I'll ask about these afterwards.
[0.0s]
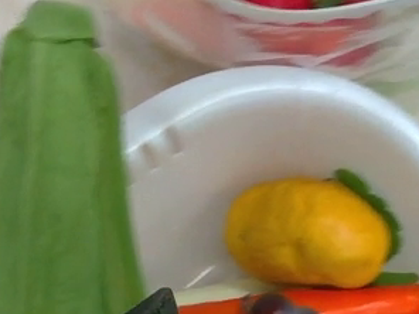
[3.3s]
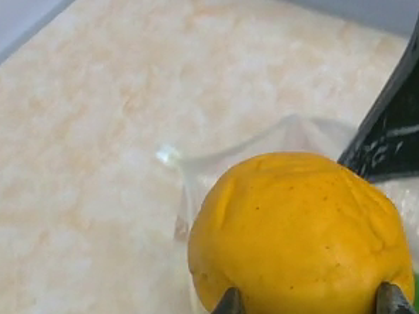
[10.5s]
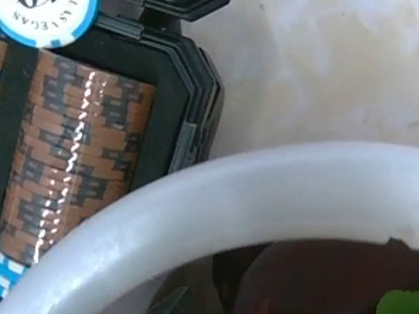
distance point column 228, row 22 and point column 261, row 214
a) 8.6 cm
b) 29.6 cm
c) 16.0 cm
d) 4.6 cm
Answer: c
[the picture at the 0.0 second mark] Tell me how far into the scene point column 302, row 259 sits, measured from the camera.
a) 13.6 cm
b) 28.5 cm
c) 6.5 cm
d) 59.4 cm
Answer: b
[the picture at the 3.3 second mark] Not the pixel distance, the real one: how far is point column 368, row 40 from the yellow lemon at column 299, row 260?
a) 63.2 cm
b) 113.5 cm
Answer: a
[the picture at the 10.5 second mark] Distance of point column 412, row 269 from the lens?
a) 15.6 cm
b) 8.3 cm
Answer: a
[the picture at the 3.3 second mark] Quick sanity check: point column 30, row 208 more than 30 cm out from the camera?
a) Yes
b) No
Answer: a
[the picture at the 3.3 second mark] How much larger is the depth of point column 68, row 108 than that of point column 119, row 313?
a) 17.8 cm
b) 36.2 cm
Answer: a
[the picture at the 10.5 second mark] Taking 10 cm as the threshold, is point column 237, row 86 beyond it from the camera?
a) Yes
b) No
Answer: a
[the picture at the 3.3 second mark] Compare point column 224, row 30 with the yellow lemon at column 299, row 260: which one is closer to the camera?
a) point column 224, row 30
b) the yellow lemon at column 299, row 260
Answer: b
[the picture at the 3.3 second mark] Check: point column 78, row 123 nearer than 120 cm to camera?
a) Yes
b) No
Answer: a
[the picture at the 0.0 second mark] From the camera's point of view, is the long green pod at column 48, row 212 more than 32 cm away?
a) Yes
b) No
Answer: b
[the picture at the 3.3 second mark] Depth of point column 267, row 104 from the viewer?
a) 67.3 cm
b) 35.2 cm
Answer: a
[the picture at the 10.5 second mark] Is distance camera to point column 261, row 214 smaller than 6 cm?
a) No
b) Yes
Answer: a
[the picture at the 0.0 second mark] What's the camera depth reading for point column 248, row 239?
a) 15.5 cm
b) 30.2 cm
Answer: b
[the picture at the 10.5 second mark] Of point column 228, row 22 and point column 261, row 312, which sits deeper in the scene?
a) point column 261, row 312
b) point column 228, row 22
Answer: b
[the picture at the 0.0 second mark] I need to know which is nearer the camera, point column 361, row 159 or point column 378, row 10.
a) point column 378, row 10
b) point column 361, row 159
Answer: a
